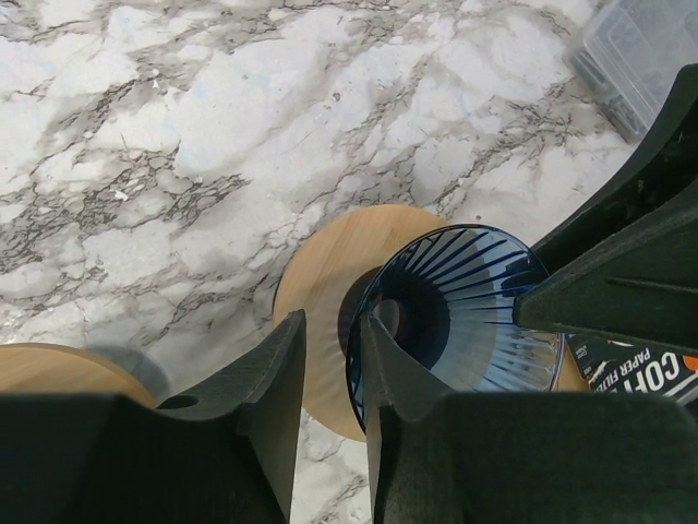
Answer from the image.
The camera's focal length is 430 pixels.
Judging by depth only, is point [473, 18] nearer to the viewer than point [184, 372]?
Answer: No.
Looking at this photo, what's the depth of point [457, 252]?
Answer: About 6.8 inches.
From the camera's point of view, is point [353, 441] more than 7 inches away?
Answer: Yes.
What distance is point [261, 50] from the camera at?
Answer: About 13.3 inches.
Estimate depth: point [0, 325].
Answer: About 11.2 inches.
the depth at point [223, 341]?
Answer: About 12.9 inches.
distance from point [261, 50] to point [184, 372]?
Answer: About 10.1 inches.
